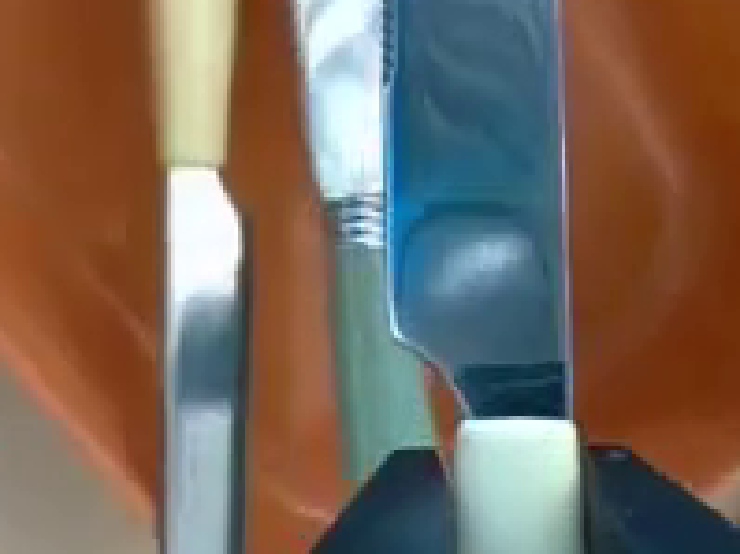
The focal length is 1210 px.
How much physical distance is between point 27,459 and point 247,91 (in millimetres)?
83

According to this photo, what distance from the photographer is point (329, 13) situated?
8.20 inches

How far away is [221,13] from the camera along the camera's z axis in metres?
0.199

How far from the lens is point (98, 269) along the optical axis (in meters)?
0.231

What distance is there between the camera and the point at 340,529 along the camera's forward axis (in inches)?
3.41

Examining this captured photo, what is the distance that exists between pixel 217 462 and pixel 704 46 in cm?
12.1

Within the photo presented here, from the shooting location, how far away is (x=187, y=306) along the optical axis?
0.634 ft

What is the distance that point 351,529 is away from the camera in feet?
0.283

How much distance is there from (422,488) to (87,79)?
0.493 ft

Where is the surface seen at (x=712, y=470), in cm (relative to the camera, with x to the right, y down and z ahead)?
(6.5, 3.7, 22.5)

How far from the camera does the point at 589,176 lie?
9.87 inches

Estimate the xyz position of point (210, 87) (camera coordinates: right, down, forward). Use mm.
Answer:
(-26, -30, 198)

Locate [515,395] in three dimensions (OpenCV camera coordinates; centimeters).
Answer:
(1.2, 1.0, 10.1)

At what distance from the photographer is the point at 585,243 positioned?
254 mm

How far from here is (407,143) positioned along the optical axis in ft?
0.346
